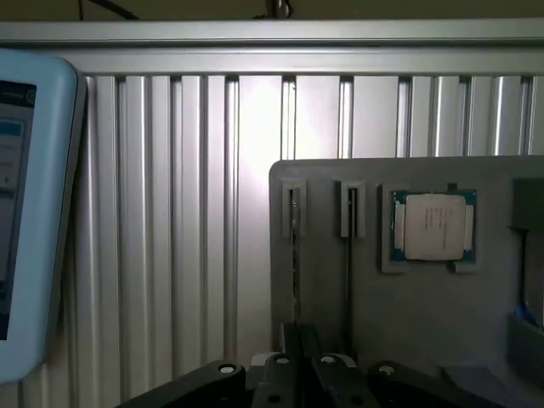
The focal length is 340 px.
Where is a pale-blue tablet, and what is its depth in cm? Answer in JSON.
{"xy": [42, 89], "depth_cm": 20.7}
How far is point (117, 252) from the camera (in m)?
0.245
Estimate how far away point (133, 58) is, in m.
0.235
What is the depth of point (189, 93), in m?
0.235
